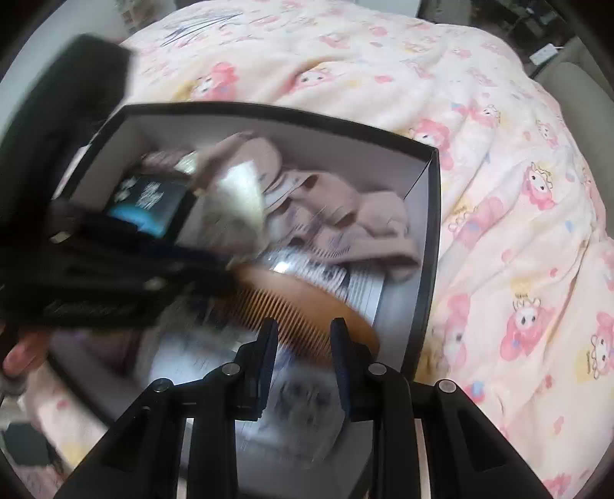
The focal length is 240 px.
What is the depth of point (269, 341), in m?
0.09
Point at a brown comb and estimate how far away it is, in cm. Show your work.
Pixel: (303, 311)
Edge pixels: (286, 347), (317, 287)
Apparent span = √((317 − 286)² + (347 − 287)²) = 68 px
Real span ≈ 3.6 cm
Depth = focal length × real span ÷ apparent span = 240 × 3.6 ÷ 68 = 12.7 cm
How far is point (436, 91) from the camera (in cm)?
19.7
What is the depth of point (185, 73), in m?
0.19
